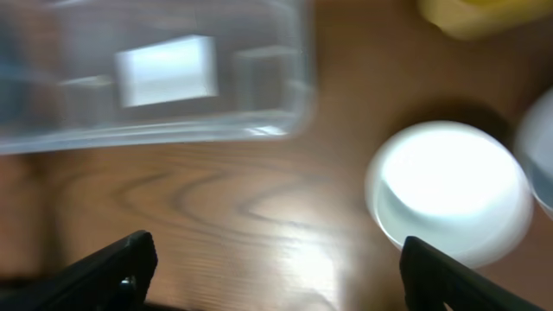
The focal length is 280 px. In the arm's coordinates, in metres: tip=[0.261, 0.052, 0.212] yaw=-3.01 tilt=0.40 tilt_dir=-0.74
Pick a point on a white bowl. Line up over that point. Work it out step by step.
White bowl: pixel (449, 190)
Where the gripper would land: (328, 162)
Offset right in the picture: about 0.121 m
Offset up in the picture: about -0.024 m
Picture right, in the arm's axes = (cos(yaw), sin(yaw)) = (cos(-3.01), sin(-3.01)) = (-0.991, -0.131)
Picture up, in the arm's axes = (-sin(yaw), cos(yaw)) = (0.131, -0.991)
Move = offset right * picture right + offset up * picture up = 0.121 * (-0.991, -0.131) + (-0.024) * (0.131, -0.991) = (-0.123, 0.008) m
Goal = tip + move = (0.261, 0.052) + (-0.123, 0.008) = (0.138, 0.060) m
Distance to move = sqrt((-0.123)^2 + 0.008^2) = 0.123 m
Lined up before the move (within 0.02 m)? 0.123 >= 0.02, so no
